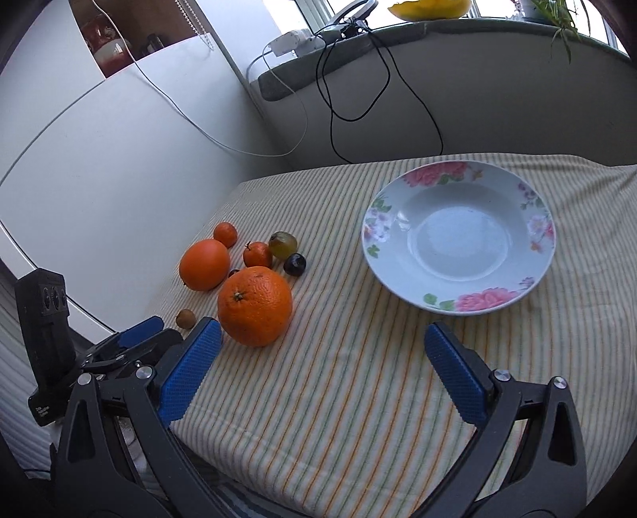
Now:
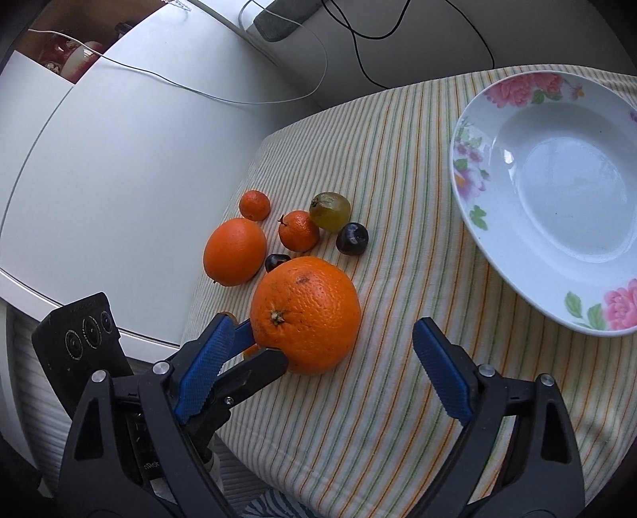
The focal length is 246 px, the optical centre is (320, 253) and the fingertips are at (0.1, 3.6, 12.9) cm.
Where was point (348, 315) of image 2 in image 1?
[284, 301]
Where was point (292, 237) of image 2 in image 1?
[253, 258]
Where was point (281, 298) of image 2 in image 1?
[243, 284]
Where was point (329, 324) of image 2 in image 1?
[271, 303]
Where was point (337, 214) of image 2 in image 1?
[287, 247]
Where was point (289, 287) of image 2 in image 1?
[249, 278]
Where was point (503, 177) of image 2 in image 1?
[400, 231]
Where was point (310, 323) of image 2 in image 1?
[259, 300]
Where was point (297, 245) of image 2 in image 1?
[255, 264]
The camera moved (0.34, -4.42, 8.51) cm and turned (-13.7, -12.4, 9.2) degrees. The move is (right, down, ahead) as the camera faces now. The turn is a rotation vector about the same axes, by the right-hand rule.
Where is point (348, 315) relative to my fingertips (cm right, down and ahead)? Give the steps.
In image 1: (284, 301)
Lens distortion: small
With the camera's turn undone = (284, 301) rotated by (13.7, 12.4, -9.2) degrees = (341, 242)
Shift in y = 242 - 315 = -73 px
Pixels from centre = 242 - 253 = -11 px
Depth = (focal length · move down - pixels from centre · move ahead) / shift = (246 · (-4.42) - (-11) · 8.51) / (-73) = (-1087.32 - (-93.61)) / (-73) = -993.71 / (-73) = 13.6 cm
Right of the camera = (x - centre x) · depth / focal length = (348 - 320) · 13.6 / 246 = 1.5 cm
Down from the camera = (y - centre y) · depth / focal length = (315 - 253) · 13.6 / 246 = 3.4 cm
From the fingertips = (right, down, depth) - fingertips = (1.5, 3.4, 13.6) - (0.1, 3.6, 12.9) = (1.4, -0.2, 0.7) cm
Between the fingers? maybe
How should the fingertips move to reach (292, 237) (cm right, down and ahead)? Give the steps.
In image 1: (253, 258)
Lens distortion: small
With the camera's turn undone = (253, 258) rotated by (13.7, 12.4, -9.2) degrees = (304, 206)
Shift in y = 206 - 237 = -31 px
Pixels from centre = 206 - 253 = -47 px
Depth = (focal length · move down - pixels from centre · move ahead) / shift = (246 · (-4.42) - (-47) · 8.51) / (-31) = (-1087.32 - (-399.97)) / (-31) = -687.35 / (-31) = 22.2 cm
Right of the camera = (x - centre x) · depth / focal length = (292 - 320) · 22.2 / 246 = -2.5 cm
Down from the camera = (y - centre y) · depth / focal length = (237 - 253) · 22.2 / 246 = -1.4 cm
From the fingertips = (right, down, depth) - fingertips = (-2.5, -1.4, 22.2) - (0.1, 3.6, 12.9) = (-2.6, -5.0, 9.3) cm
Between the fingers? no
